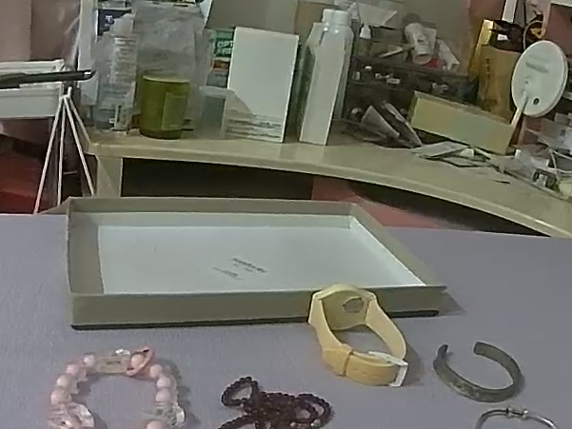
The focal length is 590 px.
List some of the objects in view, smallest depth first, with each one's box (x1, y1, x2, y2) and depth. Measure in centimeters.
1. yellow wristwatch: [309, 285, 408, 387], 41.5 cm
2. shallow white box: [68, 198, 445, 327], 49.4 cm

